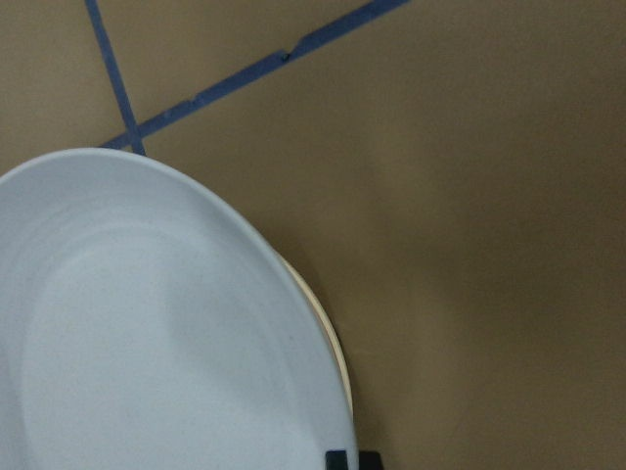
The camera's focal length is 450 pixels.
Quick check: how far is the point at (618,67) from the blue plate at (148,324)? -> 0.248 m.
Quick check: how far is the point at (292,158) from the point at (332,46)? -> 0.069 m.
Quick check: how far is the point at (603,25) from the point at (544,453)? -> 0.220 m.
